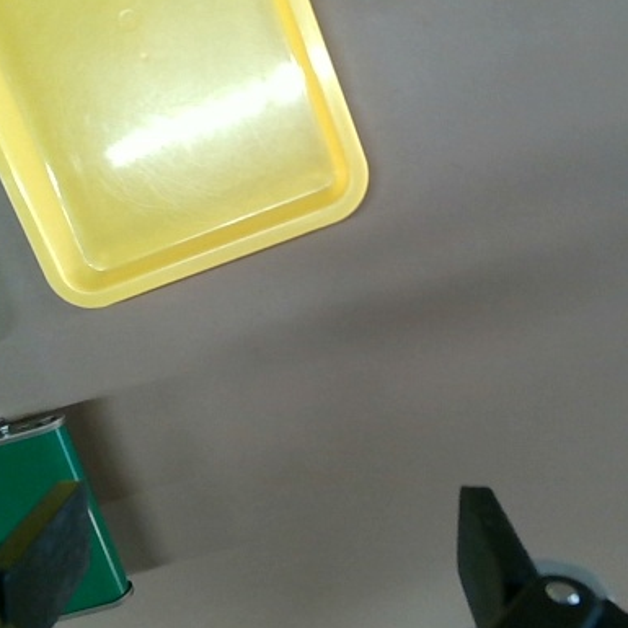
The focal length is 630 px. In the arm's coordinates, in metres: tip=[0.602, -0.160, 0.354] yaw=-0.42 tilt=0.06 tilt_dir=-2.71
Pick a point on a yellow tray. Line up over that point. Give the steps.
Yellow tray: pixel (124, 23)
Where the gripper would land: (320, 276)
Error right in the image ≈ -0.147 m
Error up in the image ≈ 0.197 m
Image right, in the arm's axes = (cos(yaw), sin(yaw)) = (cos(-0.42), sin(-0.42)) = (0.913, -0.408)
Image up, in the arm's axes = (-sin(yaw), cos(yaw)) = (0.408, 0.913)
Move = error right × image right + error up × image up = -0.147 × (0.913, -0.408) + 0.197 × (0.408, 0.913) = (-0.054, 0.240) m
Goal = tip + move = (0.602, -0.160) + (-0.054, 0.240) = (0.548, 0.080) m
Distance to move = √((-0.054)² + 0.240²) = 0.246 m
Lined up to begin with (within 0.02 m)? 0.246 ≥ 0.02, so no
